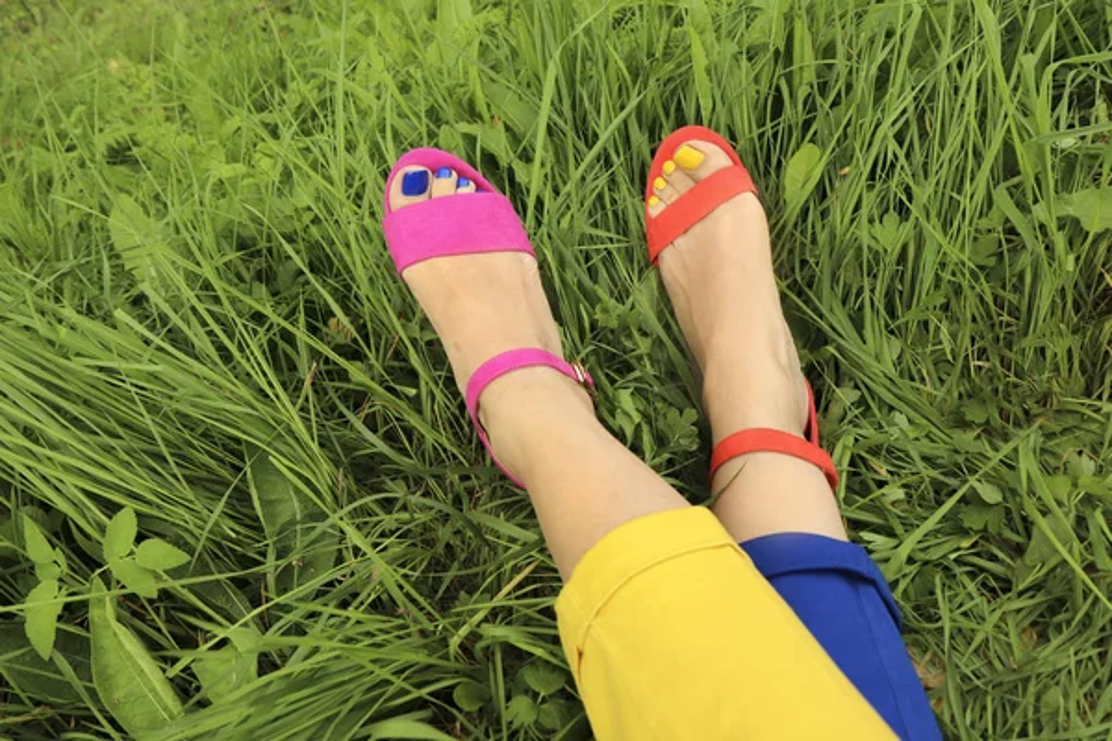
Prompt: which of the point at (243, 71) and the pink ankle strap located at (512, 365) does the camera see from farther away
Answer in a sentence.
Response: Looking at the point at (243, 71) and the pink ankle strap located at (512, 365), the one further back is the point at (243, 71).

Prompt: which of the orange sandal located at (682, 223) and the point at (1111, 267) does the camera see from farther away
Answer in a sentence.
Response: Looking at the orange sandal located at (682, 223) and the point at (1111, 267), the one further back is the orange sandal located at (682, 223).

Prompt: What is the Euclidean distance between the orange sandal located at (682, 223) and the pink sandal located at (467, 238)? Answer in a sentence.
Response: The segment joining the orange sandal located at (682, 223) and the pink sandal located at (467, 238) has a length of 0.143 meters.

